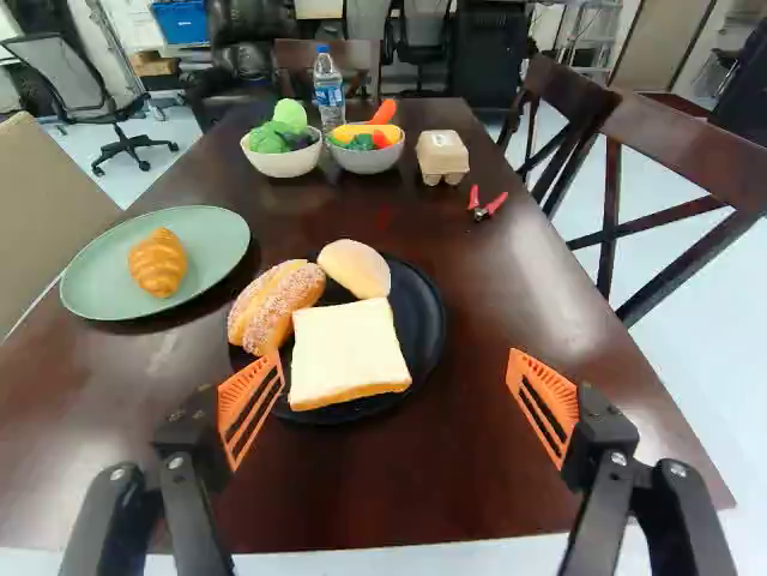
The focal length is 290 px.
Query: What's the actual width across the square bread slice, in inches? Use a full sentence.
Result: The width of the square bread slice is 4.2in.
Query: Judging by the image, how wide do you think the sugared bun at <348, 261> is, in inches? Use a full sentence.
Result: From the image, the width of the sugared bun at <348, 261> is estimated at 2.4in.
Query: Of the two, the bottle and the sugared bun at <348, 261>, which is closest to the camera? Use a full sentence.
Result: Between the sugared bun at <348, 261> and the bottle, the nearer to the camera turns out to be the sugared bun.
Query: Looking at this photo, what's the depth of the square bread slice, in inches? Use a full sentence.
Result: The distance between the lens and the square bread slice is 11.2in.
